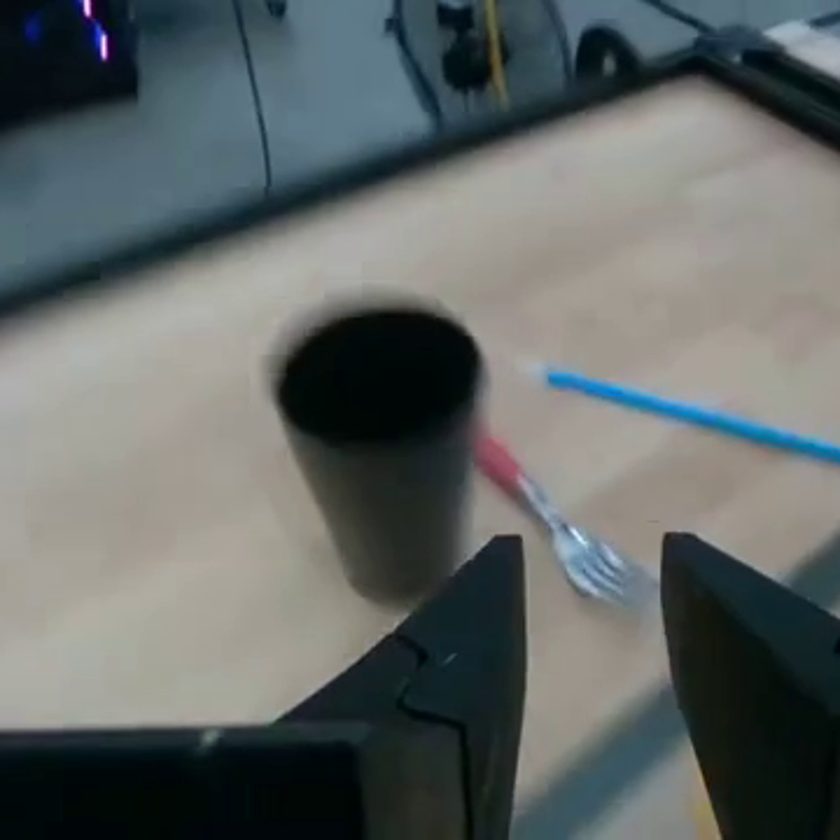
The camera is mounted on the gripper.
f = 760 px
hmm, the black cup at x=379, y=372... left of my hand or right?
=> left
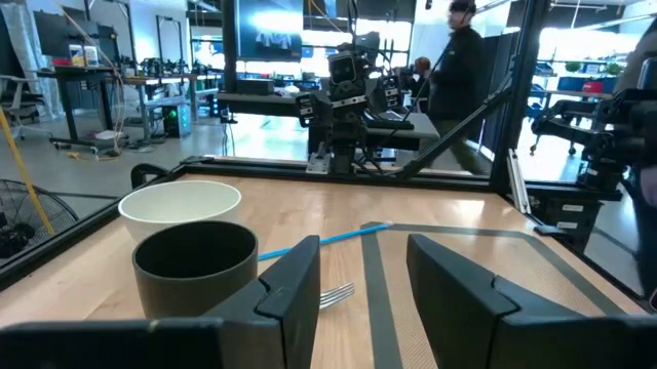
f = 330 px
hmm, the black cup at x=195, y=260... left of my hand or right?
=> left
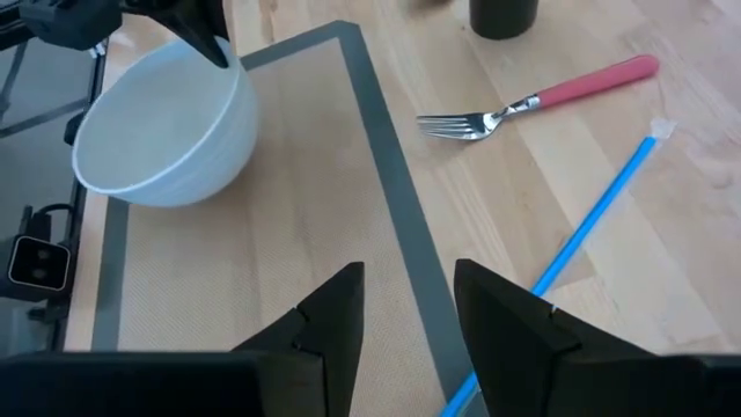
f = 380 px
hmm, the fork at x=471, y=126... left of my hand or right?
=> right
